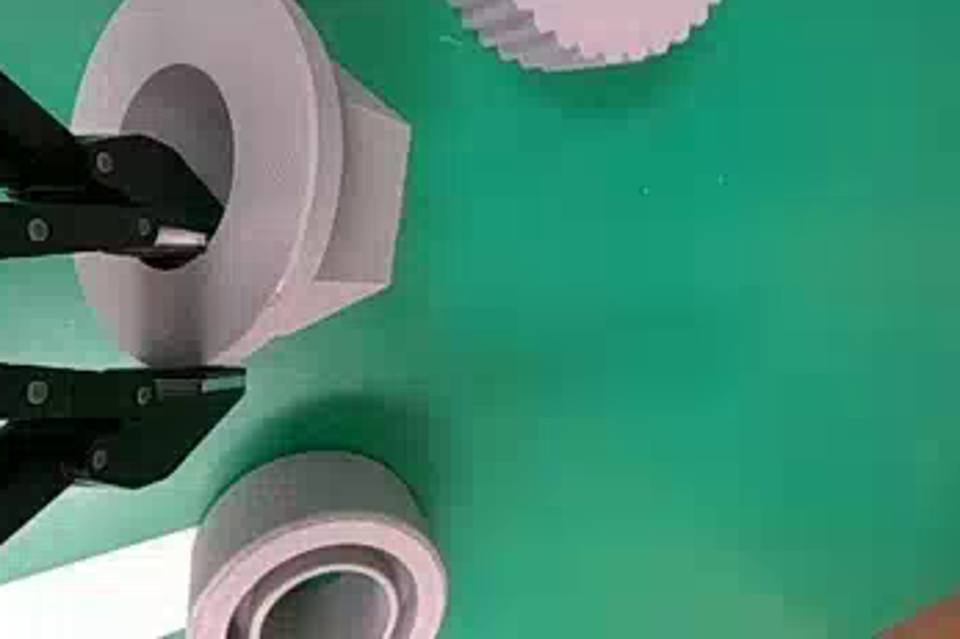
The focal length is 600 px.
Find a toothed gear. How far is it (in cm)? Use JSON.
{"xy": [562, 23], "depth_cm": 19.6}
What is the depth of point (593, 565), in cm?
33.3
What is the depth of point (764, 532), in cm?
38.6
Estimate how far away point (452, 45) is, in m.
0.231
